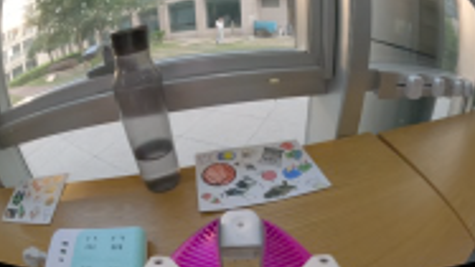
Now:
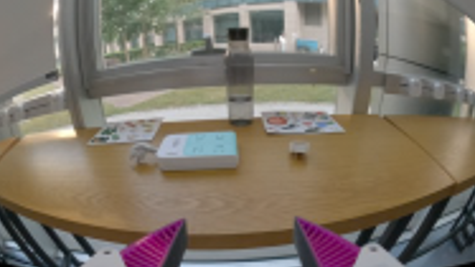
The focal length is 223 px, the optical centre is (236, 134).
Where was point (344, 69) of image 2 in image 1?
[322, 72]
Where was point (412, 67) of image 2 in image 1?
[395, 51]
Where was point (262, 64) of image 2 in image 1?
[191, 79]
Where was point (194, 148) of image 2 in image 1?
out of view
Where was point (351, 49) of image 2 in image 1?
[334, 41]
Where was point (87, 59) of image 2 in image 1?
out of view
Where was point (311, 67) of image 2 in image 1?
[270, 74]
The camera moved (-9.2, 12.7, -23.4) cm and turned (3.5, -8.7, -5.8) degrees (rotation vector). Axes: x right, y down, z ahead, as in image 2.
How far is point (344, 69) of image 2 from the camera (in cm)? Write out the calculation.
Same point in image 1: (322, 72)
Lens distortion: too large to triangulate
Estimated depth ≈ 63.9 cm
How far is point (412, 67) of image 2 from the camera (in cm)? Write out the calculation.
Same point in image 1: (395, 51)
Lens distortion: too large to triangulate
Estimated depth ≈ 105.1 cm
